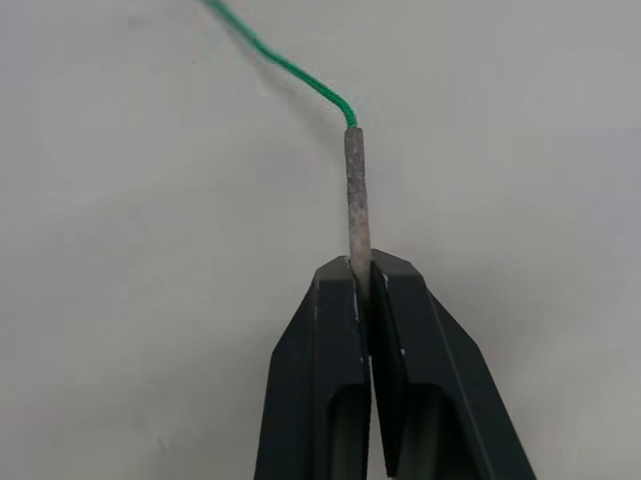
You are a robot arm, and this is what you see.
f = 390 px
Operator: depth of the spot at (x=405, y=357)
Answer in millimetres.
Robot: Around 61 millimetres
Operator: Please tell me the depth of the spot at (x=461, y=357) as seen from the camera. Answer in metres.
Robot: Around 0.064 metres
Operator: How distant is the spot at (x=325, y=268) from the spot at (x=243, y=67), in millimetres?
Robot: Around 68 millimetres
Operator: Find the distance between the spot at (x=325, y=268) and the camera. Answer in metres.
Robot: Around 0.083 metres
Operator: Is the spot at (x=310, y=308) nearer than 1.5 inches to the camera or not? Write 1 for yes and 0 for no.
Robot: 0
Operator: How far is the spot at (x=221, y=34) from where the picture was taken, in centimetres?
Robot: Around 11.7 centimetres
